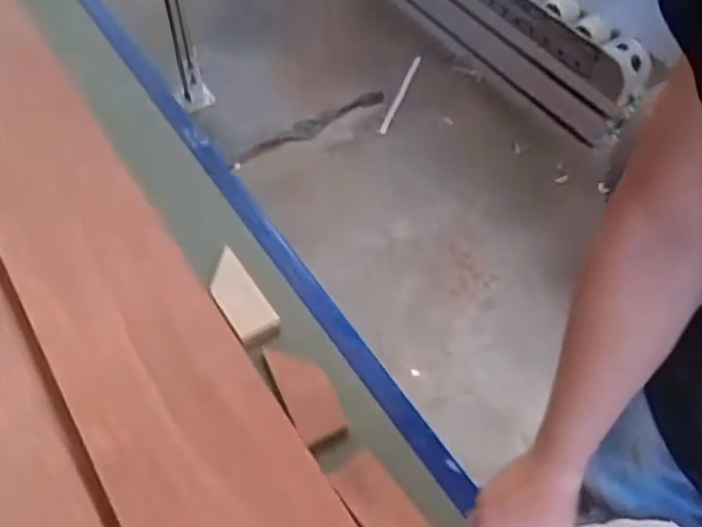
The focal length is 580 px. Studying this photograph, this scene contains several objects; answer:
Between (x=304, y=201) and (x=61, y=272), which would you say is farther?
(x=304, y=201)

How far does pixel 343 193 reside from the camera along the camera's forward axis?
1.798 metres

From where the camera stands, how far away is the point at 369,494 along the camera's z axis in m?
0.613

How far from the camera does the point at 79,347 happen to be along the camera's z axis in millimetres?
607

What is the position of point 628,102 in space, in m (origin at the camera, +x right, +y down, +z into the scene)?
(0.275, -0.160, 0.581)

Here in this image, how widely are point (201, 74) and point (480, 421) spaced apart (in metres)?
1.342

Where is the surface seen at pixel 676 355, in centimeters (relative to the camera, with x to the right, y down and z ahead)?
(23.8, 6.7, 42.8)

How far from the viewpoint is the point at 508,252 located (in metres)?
1.595

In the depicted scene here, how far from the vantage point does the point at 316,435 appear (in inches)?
25.59

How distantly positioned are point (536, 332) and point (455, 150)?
648 mm

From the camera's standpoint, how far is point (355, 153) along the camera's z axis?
5.992 ft

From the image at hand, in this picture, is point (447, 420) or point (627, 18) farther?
point (627, 18)

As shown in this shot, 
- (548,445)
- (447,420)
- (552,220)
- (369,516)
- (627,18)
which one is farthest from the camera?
(627,18)

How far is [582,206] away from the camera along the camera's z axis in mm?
1696

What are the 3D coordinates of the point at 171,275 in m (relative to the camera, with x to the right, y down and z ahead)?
(-0.204, 0.013, 0.666)

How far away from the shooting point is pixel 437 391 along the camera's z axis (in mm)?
1371

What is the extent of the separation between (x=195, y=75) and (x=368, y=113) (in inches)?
22.02

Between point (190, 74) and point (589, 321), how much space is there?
1694 mm

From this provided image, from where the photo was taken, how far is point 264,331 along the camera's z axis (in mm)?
712

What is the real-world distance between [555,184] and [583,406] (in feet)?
4.809

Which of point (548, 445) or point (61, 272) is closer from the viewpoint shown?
point (548, 445)

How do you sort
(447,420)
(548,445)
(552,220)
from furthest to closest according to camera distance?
(552,220), (447,420), (548,445)

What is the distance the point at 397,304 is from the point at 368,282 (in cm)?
9.8
